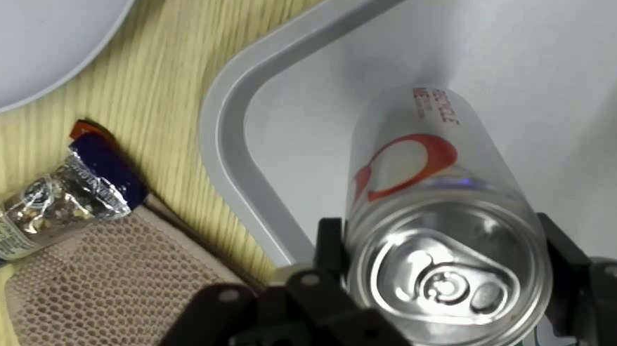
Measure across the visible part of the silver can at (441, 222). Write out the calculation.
Actual size: about 5.2 cm
Edges: (348, 222), (538, 222)
Size in the image = 538 - 348 = 190 px
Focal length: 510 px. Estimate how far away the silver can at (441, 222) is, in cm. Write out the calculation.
Distance = focal length * actual size / size in the image = 510 * 5.2 / 190 = 14.0 cm
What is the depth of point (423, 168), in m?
0.149
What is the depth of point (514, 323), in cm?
14.4
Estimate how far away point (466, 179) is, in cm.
14.2
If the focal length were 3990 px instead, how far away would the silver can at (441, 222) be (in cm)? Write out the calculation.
Distance = focal length * actual size / size in the image = 3990 * 5.2 / 190 = 109.2 cm
